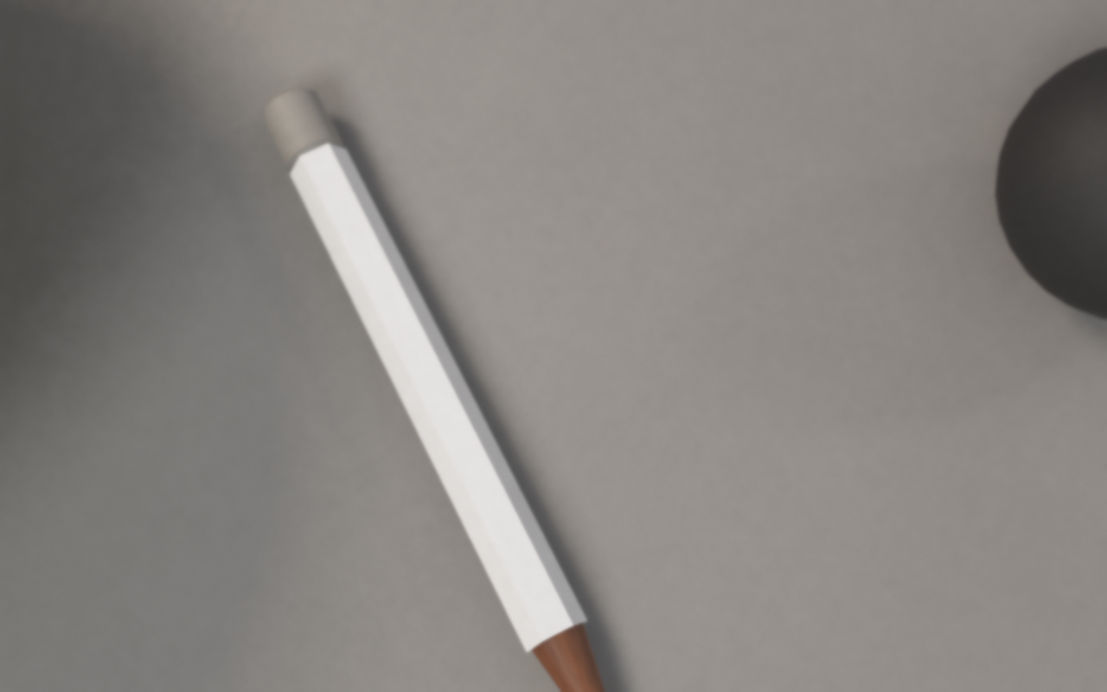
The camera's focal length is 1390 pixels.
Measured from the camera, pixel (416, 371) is 21.4 cm away.
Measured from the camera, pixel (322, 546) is 21.5 cm away.
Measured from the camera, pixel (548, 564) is 20.7 cm away.
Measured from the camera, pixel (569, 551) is 21.5 cm away.
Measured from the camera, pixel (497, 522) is 20.7 cm away.
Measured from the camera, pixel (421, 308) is 22.0 cm away.
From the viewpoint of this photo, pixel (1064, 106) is 20.1 cm away.
